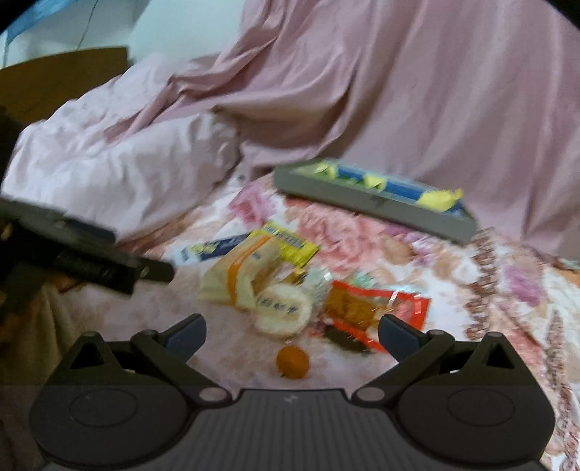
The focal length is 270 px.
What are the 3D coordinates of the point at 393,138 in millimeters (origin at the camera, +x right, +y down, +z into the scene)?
(253, -285, 598)

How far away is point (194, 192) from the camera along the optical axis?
46.0 cm

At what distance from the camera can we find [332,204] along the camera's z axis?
0.436 meters

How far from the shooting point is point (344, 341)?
0.979 feet

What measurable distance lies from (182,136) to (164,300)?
28.3 centimetres

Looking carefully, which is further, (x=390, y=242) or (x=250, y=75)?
(x=250, y=75)

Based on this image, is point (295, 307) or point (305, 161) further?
point (305, 161)

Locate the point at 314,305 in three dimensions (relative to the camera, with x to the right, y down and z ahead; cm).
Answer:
(2.8, 6.8, 33.2)

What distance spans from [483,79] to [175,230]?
2.406ft

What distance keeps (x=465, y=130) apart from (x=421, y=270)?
0.386 meters

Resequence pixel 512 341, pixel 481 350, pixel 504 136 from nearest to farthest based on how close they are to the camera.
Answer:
pixel 481 350 → pixel 512 341 → pixel 504 136

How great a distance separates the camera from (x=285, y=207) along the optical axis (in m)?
0.465

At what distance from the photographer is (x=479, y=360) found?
0.200 ft

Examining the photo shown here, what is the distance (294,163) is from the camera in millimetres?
598

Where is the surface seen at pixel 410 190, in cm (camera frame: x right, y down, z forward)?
(27.5, -14.4, 57.4)

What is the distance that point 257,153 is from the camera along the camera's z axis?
0.565m

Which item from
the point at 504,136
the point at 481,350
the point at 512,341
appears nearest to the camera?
the point at 481,350

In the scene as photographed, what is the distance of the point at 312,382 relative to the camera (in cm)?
25.8

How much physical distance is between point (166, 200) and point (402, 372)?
433 millimetres

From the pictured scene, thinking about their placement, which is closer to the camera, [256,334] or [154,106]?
[256,334]

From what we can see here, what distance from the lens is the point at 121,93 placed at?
55.7 cm

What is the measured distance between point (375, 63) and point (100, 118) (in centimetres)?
66.9

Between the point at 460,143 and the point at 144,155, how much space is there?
657 millimetres
